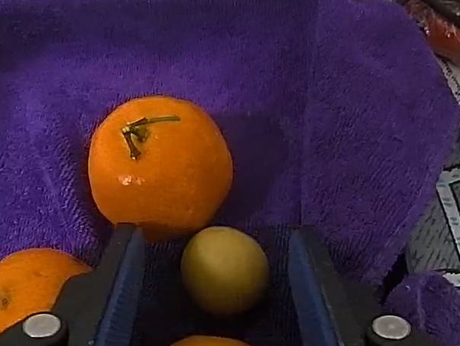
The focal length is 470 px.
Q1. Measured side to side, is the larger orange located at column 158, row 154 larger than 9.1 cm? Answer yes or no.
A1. no

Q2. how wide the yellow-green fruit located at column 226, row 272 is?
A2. Just about 2.4 cm.

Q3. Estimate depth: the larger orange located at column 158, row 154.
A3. It's 12.4 cm away.

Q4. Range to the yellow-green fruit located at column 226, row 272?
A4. It's roughly 11.9 cm from the lens.

